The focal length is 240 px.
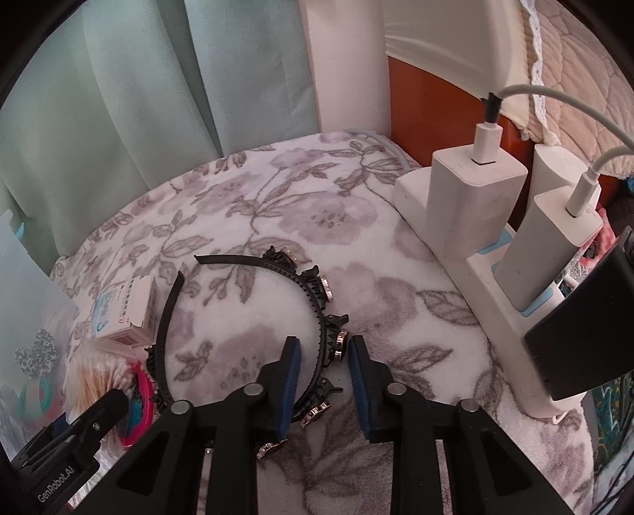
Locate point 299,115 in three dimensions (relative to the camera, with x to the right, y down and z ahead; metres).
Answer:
(-0.027, -0.203, 0.253)

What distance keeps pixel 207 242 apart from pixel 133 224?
6.65 inches

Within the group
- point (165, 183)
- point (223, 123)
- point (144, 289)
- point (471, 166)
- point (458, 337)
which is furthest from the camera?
point (165, 183)

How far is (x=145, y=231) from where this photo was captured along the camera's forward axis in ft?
0.750

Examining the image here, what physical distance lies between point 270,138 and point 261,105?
4.9 cm

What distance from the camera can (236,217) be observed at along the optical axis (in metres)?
0.200

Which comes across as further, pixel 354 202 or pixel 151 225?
pixel 151 225

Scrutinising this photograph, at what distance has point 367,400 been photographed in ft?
0.243

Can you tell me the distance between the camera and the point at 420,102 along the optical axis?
0.164 meters

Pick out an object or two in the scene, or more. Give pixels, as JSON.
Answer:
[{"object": "black block", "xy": [587, 329]}]

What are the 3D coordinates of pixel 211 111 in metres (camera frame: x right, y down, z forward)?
(-0.123, -0.187, 0.203)

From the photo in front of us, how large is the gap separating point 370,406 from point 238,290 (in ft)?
0.373

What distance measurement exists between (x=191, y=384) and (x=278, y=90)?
0.296 meters

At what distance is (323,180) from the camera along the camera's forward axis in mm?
211

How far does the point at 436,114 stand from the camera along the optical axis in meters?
0.150

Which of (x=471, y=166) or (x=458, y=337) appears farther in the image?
(x=458, y=337)

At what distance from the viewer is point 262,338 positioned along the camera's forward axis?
0.131 m

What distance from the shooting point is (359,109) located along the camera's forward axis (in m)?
0.258
